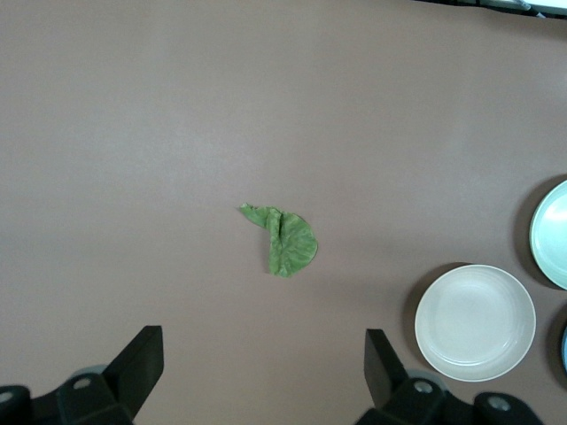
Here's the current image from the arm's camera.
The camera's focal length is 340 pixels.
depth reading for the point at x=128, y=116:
57 centimeters
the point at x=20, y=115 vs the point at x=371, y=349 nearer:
the point at x=371, y=349
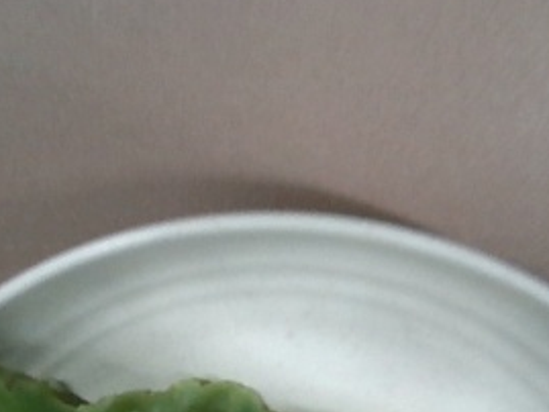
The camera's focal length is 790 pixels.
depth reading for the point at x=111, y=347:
16 centimeters
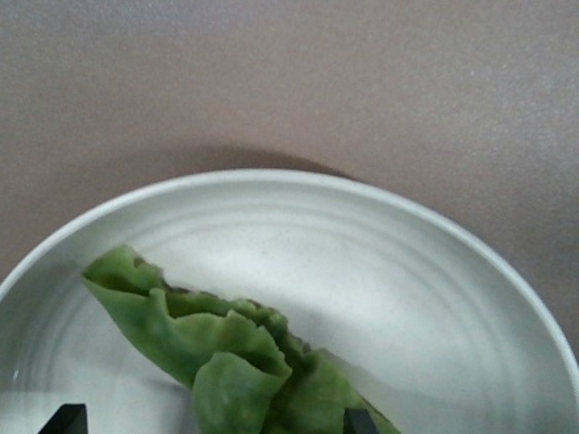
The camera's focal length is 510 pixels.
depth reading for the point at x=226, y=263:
16 centimeters
